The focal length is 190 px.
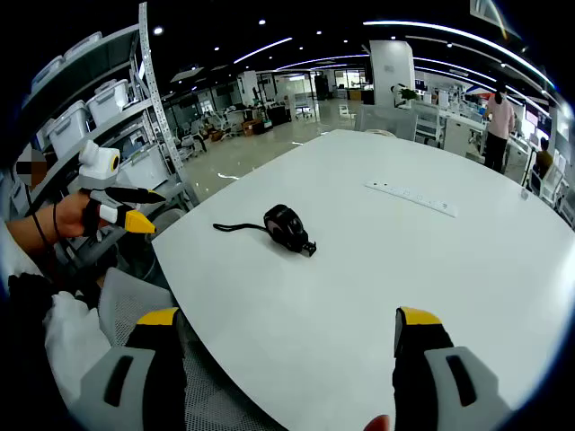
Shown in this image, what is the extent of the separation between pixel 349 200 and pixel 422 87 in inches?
232.94

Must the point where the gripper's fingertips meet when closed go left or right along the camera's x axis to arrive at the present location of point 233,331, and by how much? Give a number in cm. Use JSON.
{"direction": "left", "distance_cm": 10.3}

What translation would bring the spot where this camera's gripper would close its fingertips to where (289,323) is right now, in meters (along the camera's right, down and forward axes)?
(-0.006, 0.104, 0.152)

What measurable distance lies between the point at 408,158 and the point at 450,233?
17.55 inches

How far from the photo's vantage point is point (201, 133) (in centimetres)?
465.9

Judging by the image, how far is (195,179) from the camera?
3.005 m

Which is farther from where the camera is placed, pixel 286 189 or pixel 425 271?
pixel 286 189

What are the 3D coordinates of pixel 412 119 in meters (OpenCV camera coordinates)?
(0.736, -0.617, 0.857)

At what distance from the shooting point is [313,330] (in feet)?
0.859

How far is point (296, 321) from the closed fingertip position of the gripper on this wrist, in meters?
0.184

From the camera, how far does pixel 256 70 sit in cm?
488.5

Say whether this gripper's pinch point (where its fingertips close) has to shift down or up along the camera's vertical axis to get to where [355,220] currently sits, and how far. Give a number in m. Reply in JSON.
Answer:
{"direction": "up", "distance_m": 0.065}

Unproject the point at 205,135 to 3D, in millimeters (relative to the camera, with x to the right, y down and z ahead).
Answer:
(-2526, -2549, 4780)

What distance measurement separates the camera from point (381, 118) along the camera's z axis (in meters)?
0.994

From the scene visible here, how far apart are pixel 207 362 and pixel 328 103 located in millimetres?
6495

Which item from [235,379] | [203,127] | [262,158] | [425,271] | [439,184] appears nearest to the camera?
[235,379]

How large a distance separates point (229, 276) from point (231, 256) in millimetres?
56

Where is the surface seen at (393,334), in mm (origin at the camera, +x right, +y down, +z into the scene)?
(159, 175, 225)

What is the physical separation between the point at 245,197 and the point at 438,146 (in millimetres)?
2905

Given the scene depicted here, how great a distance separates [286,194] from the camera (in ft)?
1.885

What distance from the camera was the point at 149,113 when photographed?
98.8cm

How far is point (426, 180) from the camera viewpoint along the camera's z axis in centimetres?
52.3

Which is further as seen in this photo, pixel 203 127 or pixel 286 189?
pixel 203 127

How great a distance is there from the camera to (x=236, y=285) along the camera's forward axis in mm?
351

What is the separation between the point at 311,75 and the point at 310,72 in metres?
0.150

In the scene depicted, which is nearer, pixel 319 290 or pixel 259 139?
pixel 319 290

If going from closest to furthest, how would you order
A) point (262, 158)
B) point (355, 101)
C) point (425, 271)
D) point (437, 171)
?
point (425, 271) < point (437, 171) < point (262, 158) < point (355, 101)
